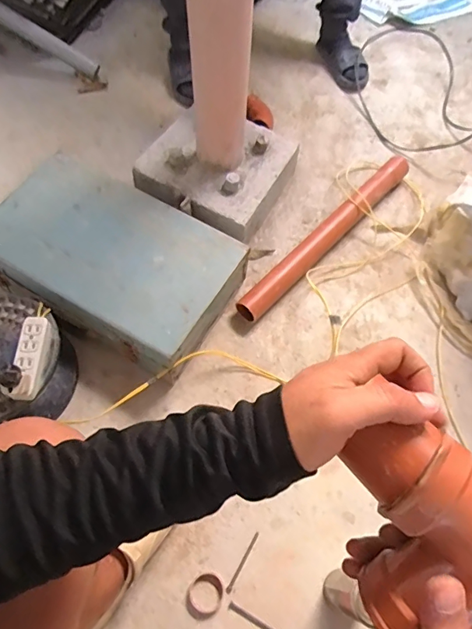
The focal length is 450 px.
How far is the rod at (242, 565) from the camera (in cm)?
77.4
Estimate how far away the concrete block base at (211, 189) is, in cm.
109.7
